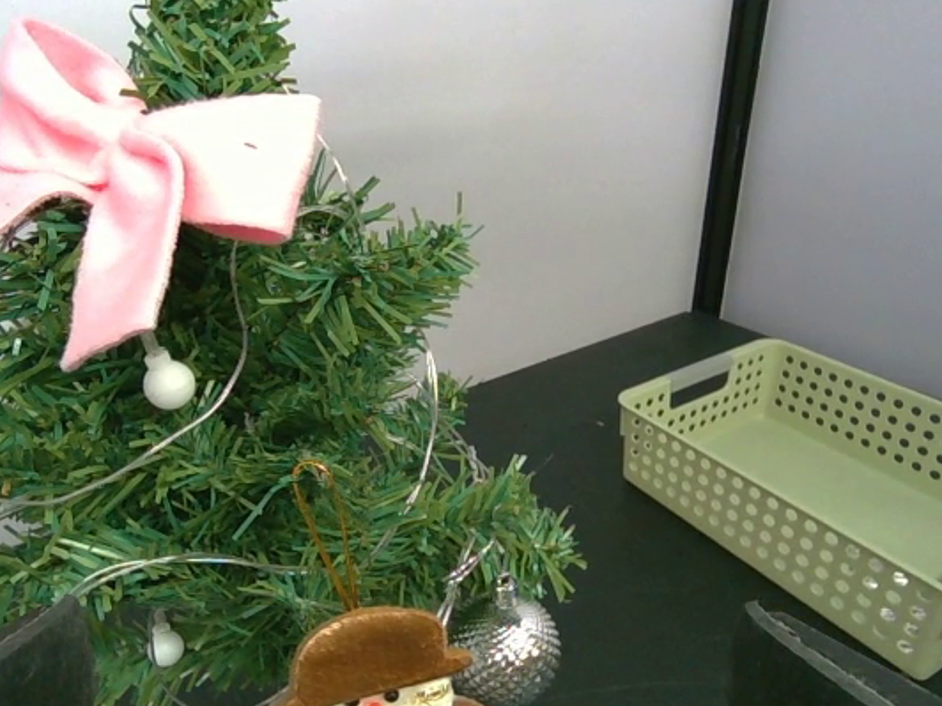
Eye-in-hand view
Would at least one of these be false in the camera view: 'the pink felt bow is right of the gripper', 'the gripper is left of the pink felt bow'?
A) no
B) yes
B)
Would you be wrong to say the pink felt bow is in neither the centre nor the right of the picture?
A) yes
B) no
B)
